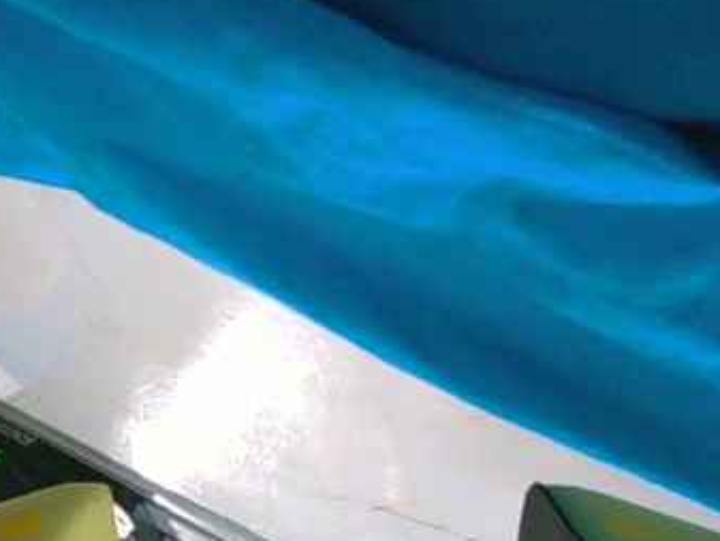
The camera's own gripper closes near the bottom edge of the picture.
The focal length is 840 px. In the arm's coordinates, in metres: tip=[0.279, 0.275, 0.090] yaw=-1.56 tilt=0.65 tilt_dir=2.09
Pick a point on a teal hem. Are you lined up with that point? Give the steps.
Teal hem: at (483, 244)
Where the gripper would land if lowered straight down: (554, 193)
Offset right in the image ≈ -0.011 m
Offset up in the image ≈ -0.020 m
Image right, in the arm's axes = (cos(yaw), sin(yaw)) = (cos(-1.56), sin(-1.56)) = (0.011, -1.000)
Image up, in the arm's axes = (-sin(yaw), cos(yaw)) = (1.000, 0.011)
Move = offset right × image right + offset up × image up = -0.011 × (0.011, -1.000) + (-0.020) × (1.000, 0.011) = (-0.020, 0.011) m
Goal = tip + move = (0.279, 0.275) + (-0.020, 0.011) = (0.259, 0.286) m
Length of the move = √((-0.020)² + 0.011²) = 0.023 m
Lined up (within 0.02 m)? 0.023 ≥ 0.02, so no
